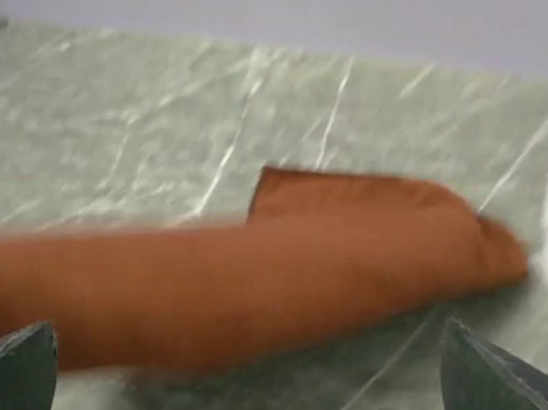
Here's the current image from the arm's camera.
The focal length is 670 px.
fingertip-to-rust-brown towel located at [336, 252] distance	29 centimetres.
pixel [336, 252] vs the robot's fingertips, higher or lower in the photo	Higher.
